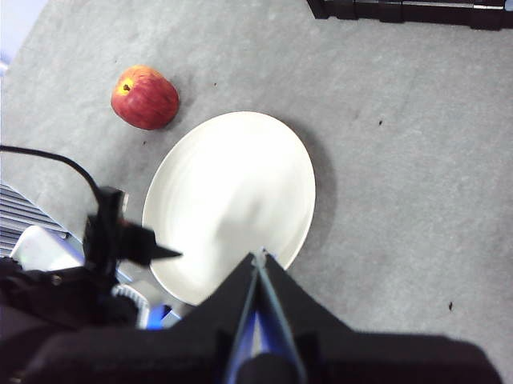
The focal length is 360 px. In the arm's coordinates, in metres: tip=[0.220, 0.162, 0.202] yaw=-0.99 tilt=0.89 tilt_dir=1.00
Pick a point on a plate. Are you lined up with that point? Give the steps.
Plate: pixel (233, 193)
Going straight down, the gripper lands at: (367, 311)
Error right in the image ≈ -0.127 m
Error up in the image ≈ 0.124 m
Image right, in the arm's axes = (cos(yaw), sin(yaw)) = (cos(-0.99), sin(-0.99)) = (0.549, -0.836)
Image up, in the arm's axes = (-sin(yaw), cos(yaw)) = (0.836, 0.549)
Move = error right * image right + error up * image up = -0.127 * (0.549, -0.836) + 0.124 * (0.836, 0.549) = (0.034, 0.174) m
Goal = tip + move = (0.220, 0.162) + (0.034, 0.174) = (0.254, 0.336) m
Length of the move = sqrt(0.034^2 + 0.174^2) = 0.177 m
Lined up (within 0.02 m)? 0.177 >= 0.02, so no
